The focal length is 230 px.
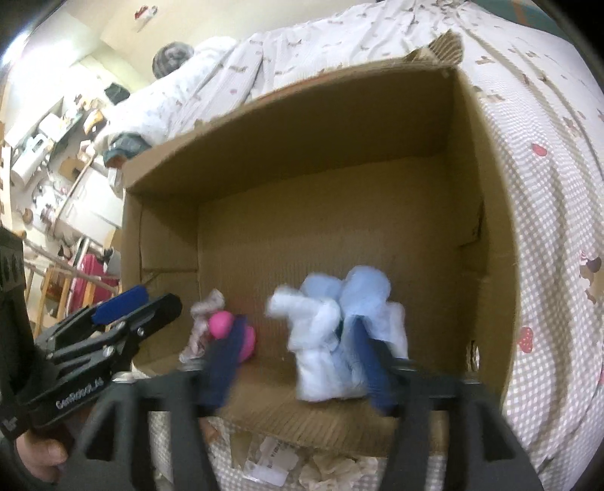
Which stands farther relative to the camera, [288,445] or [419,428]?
[288,445]

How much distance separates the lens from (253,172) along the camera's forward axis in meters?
0.192

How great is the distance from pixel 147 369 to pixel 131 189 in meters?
0.178

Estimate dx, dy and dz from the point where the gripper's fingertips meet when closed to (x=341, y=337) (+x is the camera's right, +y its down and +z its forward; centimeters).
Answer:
(2.5, 1.1, 0.9)

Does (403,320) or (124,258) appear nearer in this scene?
(403,320)

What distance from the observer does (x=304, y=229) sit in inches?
8.10

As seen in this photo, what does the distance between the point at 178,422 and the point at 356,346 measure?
0.249ft

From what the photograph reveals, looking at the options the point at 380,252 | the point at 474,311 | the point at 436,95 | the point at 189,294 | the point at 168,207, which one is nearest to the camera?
the point at 436,95

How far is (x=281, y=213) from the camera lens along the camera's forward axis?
0.216m

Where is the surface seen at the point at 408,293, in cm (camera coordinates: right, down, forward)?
(8.2, 2.4, 16.2)

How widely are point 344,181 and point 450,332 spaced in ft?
0.494

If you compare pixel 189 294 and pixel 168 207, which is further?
pixel 189 294

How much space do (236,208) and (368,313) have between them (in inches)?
7.08

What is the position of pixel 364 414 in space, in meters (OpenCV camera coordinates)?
(0.039, 0.092, 0.114)

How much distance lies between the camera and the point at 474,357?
4.18 inches

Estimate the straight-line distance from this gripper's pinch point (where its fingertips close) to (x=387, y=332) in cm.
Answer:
5.3

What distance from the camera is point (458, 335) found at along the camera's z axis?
0.135 m

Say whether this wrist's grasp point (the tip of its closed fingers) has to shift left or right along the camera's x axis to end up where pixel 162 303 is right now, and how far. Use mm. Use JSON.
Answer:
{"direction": "left", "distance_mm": 93}

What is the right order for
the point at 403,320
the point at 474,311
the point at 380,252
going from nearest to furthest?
1. the point at 474,311
2. the point at 403,320
3. the point at 380,252

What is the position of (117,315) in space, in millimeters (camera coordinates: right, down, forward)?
(-154, 46, 147)

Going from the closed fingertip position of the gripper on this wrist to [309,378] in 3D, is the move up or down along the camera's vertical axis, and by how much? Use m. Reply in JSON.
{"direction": "down", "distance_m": 0.037}

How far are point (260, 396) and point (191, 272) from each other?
0.172m

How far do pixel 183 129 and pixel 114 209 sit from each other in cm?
234.7

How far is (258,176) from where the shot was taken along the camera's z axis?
0.203 meters

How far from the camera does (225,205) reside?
24.9 centimetres

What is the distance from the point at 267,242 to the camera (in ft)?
0.728

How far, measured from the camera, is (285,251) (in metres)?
0.213
